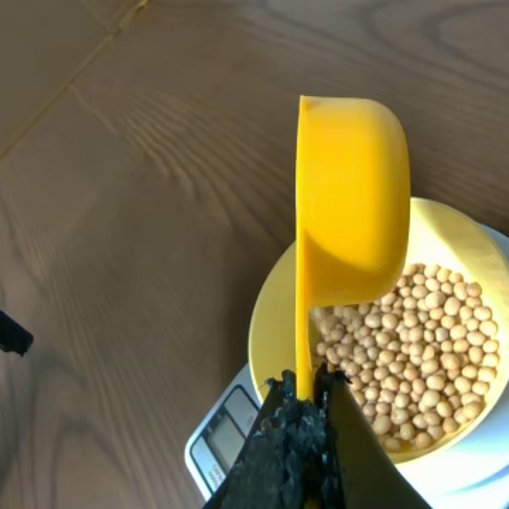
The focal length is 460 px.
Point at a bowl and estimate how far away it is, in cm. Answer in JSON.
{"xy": [450, 242], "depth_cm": 20.7}
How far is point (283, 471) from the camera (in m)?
0.07
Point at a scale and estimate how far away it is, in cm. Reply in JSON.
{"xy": [478, 474], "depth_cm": 18.8}
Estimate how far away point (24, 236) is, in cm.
58.4
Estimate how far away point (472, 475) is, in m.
0.19
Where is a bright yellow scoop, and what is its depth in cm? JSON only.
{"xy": [352, 188], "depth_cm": 10.4}
